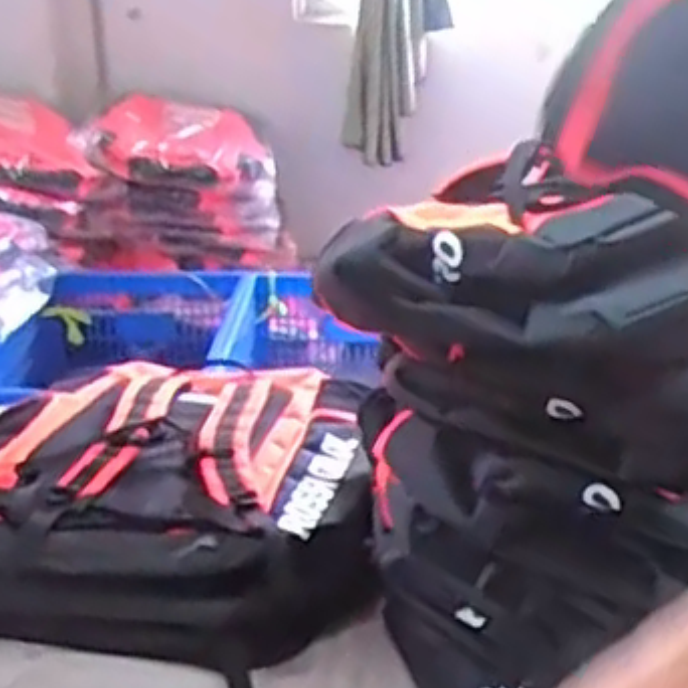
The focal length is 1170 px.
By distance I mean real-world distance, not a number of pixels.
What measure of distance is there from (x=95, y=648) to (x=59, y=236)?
1.72 m

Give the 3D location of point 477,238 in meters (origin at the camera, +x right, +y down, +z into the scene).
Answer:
(0.102, -0.080, 0.884)

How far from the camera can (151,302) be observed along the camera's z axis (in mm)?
2819

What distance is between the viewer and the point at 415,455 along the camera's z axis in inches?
44.04

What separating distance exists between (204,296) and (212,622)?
5.853 feet

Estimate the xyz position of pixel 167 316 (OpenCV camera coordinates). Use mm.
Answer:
(-429, -67, 2857)

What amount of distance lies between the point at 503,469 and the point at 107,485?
1.628 feet

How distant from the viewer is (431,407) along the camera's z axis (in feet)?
3.65

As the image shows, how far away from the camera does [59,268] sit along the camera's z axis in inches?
107.60

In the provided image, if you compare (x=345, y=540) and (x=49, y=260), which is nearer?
(x=345, y=540)

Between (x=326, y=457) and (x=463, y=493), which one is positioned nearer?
(x=463, y=493)

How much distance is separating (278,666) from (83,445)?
34.6cm

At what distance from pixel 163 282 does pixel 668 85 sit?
7.484 feet

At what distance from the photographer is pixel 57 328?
2722mm

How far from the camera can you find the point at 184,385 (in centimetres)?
155.0

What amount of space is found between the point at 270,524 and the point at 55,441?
322mm

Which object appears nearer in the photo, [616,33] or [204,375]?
[616,33]

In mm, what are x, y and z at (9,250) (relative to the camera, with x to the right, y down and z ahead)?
(-744, -208, 2601)

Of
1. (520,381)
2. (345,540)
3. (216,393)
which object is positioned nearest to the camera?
(520,381)

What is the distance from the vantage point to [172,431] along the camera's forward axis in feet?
4.45

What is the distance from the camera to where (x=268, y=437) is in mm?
1400

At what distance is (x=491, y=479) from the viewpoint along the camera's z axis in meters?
1.01

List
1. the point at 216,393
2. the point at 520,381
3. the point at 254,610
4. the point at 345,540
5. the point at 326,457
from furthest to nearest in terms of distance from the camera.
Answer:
the point at 216,393 > the point at 326,457 > the point at 345,540 > the point at 254,610 > the point at 520,381
